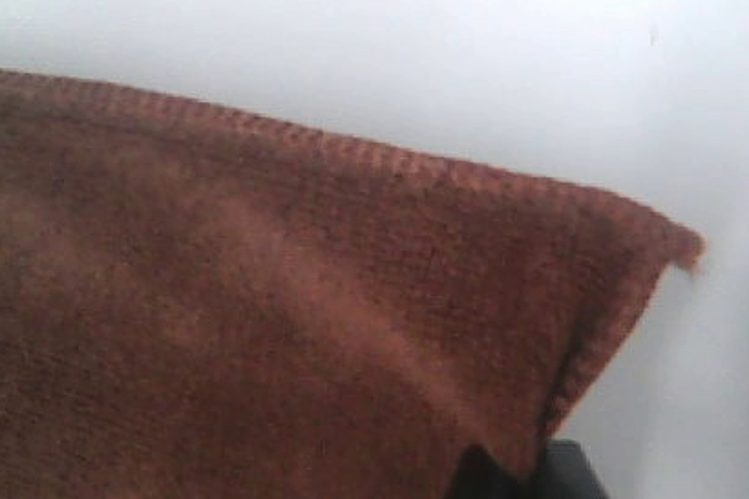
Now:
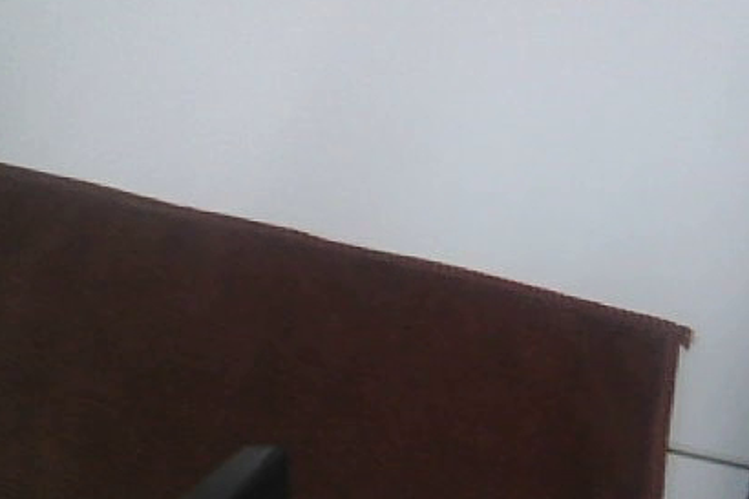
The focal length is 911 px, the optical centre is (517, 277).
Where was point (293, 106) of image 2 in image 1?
out of view
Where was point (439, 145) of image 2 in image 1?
out of view
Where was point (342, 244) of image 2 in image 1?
out of view
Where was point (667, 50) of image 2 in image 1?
out of view
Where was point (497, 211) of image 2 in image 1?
out of view
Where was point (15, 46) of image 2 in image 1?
out of view
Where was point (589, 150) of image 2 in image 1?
out of view
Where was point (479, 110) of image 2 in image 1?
out of view
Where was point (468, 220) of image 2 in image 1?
out of view
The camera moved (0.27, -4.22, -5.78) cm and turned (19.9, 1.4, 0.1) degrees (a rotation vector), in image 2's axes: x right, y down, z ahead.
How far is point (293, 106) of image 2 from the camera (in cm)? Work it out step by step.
Same point in image 1: out of view, so can't triangulate
Depth by eye ≈ 31.0 cm
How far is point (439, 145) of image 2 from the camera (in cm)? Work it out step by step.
Same point in image 1: out of view, so can't triangulate
Depth by eye ≈ 30.4 cm
